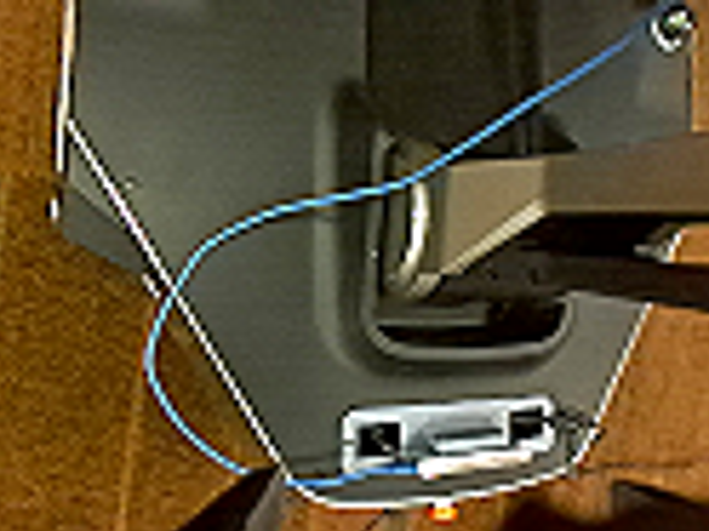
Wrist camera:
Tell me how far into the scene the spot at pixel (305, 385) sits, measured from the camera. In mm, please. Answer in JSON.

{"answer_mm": 434}

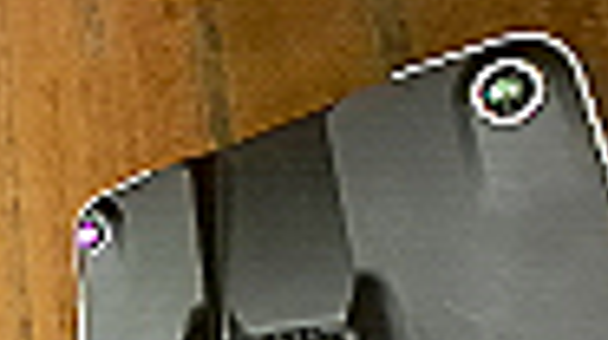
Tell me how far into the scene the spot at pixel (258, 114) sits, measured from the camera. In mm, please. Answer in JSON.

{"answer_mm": 985}

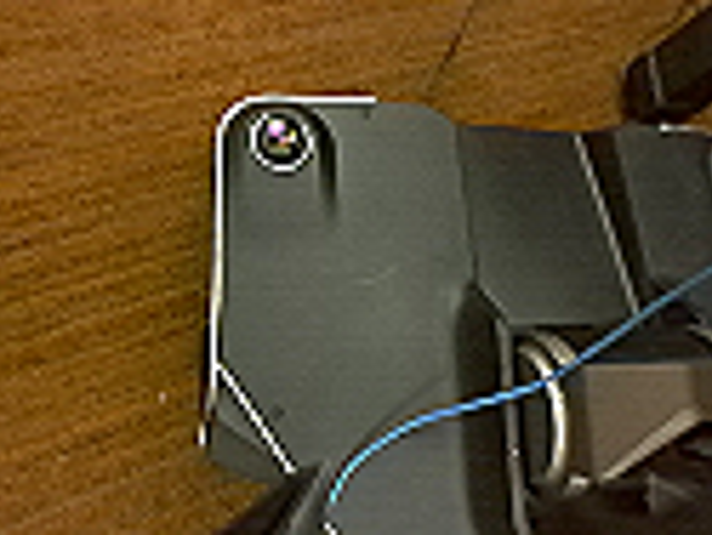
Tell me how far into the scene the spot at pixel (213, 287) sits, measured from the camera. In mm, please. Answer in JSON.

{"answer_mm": 420}

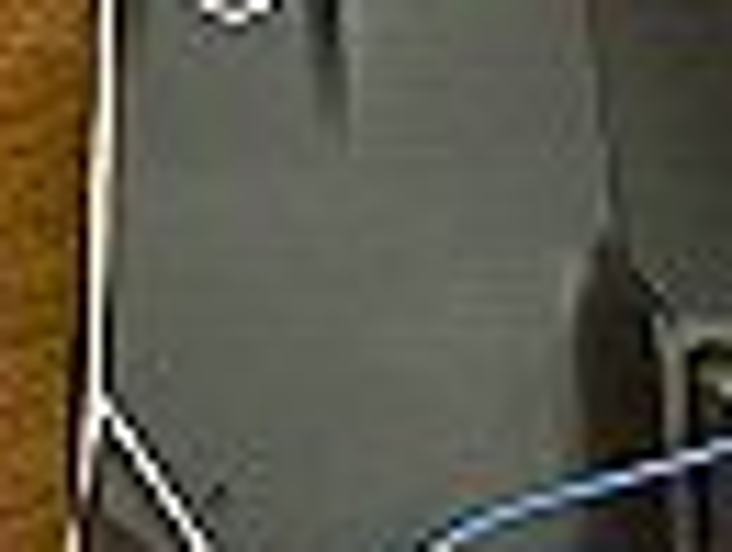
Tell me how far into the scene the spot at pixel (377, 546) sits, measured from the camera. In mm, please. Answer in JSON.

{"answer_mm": 399}

